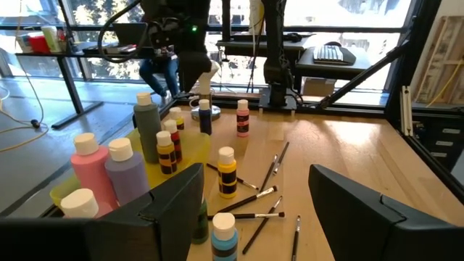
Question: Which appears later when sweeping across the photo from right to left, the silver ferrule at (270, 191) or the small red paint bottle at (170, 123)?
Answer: the small red paint bottle

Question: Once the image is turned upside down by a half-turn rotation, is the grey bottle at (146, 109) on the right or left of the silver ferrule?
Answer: right

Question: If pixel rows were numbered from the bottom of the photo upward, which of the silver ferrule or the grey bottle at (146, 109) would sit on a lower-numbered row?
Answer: the silver ferrule

